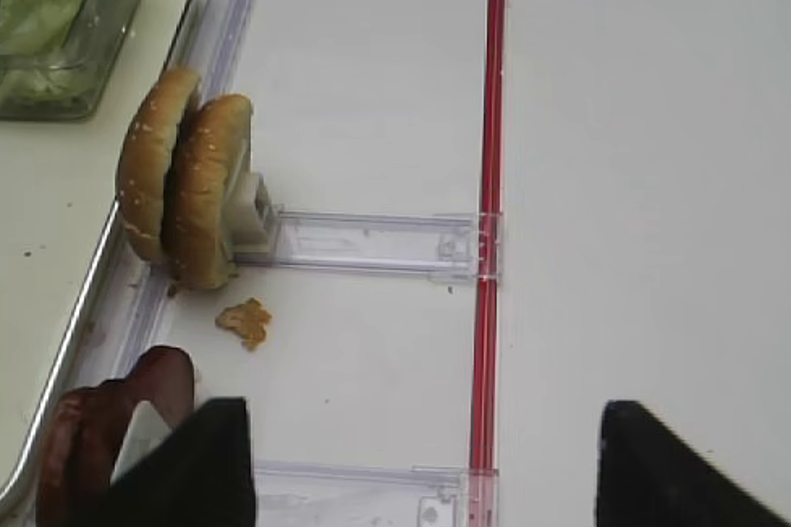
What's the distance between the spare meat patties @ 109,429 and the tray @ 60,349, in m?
0.078 metres
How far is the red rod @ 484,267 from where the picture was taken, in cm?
39.6 centimetres
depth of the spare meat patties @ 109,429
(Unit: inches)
11.5 inches
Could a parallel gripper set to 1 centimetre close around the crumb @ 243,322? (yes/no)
No
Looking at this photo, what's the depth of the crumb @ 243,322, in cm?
37.6 centimetres
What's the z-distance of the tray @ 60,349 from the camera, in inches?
13.8 inches
